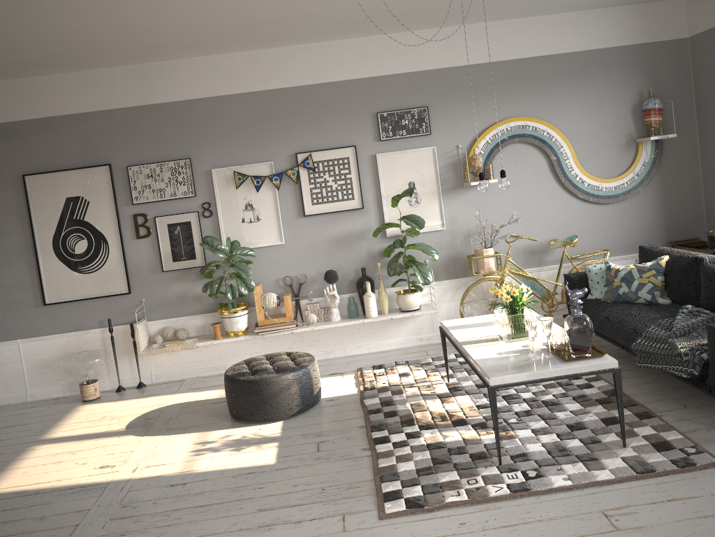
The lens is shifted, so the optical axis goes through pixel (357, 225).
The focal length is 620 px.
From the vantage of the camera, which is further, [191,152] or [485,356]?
[191,152]

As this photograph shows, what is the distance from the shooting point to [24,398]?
19.3ft

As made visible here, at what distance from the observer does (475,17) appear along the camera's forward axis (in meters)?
5.63

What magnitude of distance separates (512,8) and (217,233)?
11.1 ft

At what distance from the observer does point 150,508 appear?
11.3ft

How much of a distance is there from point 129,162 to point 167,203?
0.52 metres

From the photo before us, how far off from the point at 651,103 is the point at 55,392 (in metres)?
6.29

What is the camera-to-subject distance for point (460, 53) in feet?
19.4

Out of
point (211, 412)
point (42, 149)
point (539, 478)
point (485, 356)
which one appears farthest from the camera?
point (42, 149)

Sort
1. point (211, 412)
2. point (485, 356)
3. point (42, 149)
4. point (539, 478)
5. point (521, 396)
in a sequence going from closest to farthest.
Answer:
point (539, 478), point (485, 356), point (521, 396), point (211, 412), point (42, 149)

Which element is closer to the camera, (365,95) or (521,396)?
(521,396)

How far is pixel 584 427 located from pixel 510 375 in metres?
0.76

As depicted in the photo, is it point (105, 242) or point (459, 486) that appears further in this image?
point (105, 242)

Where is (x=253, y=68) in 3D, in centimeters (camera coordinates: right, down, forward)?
(-98, -148, 581)

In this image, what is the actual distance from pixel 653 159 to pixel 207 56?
14.4 ft

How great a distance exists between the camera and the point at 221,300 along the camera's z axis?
5.93 metres

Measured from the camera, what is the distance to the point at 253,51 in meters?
5.80

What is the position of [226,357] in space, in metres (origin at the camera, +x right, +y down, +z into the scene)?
(-1.26, 1.27, 5.96)

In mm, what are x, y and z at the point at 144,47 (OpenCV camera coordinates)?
(-1791, -1500, 5203)

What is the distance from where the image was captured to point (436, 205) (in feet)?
19.5

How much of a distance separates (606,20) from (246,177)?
376cm

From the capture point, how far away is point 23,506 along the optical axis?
3664 millimetres

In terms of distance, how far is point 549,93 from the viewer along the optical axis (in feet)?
19.6
